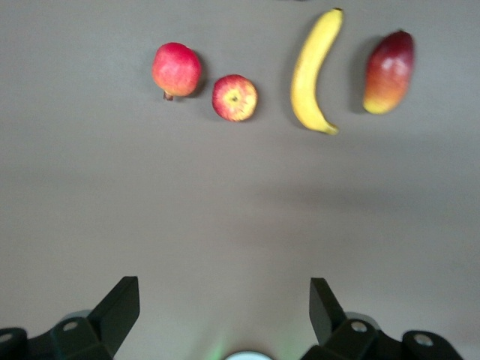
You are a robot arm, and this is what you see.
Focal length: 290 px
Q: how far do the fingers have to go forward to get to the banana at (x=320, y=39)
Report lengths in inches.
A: The along-axis distance from the fingertips to the banana at (x=320, y=39) works out to 11.7 in.
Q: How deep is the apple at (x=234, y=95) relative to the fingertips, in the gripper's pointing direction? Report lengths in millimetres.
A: For the fingertips to be even with the apple at (x=234, y=95), the arm must advance 296 mm.
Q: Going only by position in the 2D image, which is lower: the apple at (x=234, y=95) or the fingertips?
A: In the 2D image, the fingertips appear lower than the apple at (x=234, y=95).
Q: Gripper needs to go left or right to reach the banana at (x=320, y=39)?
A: Horizontally, the banana at (x=320, y=39) is offset from the gripper to the right.
